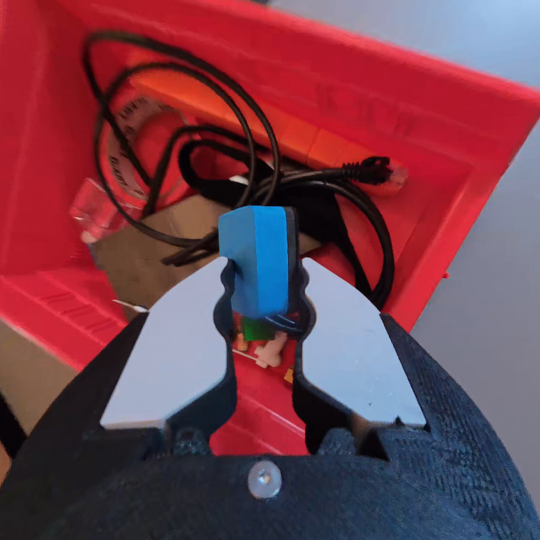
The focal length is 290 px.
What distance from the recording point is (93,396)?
6.6 centimetres

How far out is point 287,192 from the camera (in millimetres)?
206

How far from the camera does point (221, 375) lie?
2.80 inches

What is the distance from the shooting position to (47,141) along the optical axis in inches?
8.59

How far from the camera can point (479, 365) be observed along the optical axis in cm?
20.9

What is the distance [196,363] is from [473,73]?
141 millimetres

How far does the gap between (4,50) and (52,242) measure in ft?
0.443

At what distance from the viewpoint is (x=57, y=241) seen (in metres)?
0.255

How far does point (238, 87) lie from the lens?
0.184m

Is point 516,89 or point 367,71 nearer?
point 516,89

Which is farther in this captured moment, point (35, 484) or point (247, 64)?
point (247, 64)

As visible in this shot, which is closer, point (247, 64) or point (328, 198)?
point (247, 64)

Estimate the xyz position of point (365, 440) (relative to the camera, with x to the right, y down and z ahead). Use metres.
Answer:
(0.021, 0.038, 0.062)

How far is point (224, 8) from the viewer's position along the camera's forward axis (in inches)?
5.35

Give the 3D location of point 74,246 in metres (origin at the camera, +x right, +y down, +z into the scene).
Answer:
(-0.185, -0.021, 0.271)

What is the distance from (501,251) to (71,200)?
1.112ft

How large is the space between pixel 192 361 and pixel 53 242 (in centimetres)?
25.1
